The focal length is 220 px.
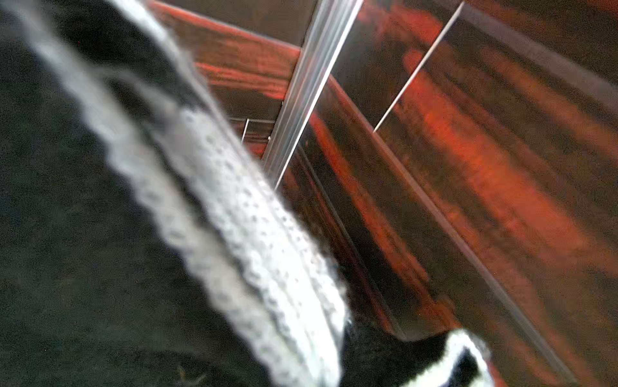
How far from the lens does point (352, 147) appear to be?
0.267 meters

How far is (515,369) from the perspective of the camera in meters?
0.158

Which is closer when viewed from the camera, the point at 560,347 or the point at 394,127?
the point at 560,347

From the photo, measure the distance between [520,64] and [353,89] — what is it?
5.87 inches

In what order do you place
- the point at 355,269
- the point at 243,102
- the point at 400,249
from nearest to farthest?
1. the point at 400,249
2. the point at 355,269
3. the point at 243,102

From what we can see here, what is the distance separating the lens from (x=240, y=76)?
0.274 m

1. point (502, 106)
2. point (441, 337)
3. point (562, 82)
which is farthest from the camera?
point (502, 106)

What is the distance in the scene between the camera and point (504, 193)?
0.159 m

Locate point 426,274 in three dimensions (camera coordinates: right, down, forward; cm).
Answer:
(11.0, 7.2, 20.3)

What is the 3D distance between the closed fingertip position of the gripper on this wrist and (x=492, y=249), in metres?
0.156

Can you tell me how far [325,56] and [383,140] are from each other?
134 mm

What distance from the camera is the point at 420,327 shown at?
3.36 inches

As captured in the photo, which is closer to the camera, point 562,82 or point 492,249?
point 562,82

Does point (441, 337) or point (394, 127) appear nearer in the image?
point (441, 337)

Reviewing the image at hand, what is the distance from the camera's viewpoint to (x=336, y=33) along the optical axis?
0.264 m

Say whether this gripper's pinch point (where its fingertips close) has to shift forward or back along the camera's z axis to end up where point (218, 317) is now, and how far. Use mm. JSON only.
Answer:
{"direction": "back", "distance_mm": 28}

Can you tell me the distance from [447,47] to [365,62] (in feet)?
0.283

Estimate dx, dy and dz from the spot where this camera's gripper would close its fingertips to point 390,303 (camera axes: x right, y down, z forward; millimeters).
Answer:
(88, 63, 141)

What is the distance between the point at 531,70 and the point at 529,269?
0.413 feet

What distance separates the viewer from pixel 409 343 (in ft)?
0.260

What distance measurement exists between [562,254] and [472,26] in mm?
164

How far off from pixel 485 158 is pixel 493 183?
0.018 m

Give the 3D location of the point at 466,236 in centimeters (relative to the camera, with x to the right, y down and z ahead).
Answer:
(12.9, 3.4, 17.8)

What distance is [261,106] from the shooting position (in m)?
0.324

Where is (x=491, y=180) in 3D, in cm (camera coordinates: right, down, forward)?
(13.8, -0.8, 16.4)

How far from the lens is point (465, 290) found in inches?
7.08

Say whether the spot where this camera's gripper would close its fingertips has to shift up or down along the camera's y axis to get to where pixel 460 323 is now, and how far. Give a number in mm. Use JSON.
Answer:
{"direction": "down", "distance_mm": 53}
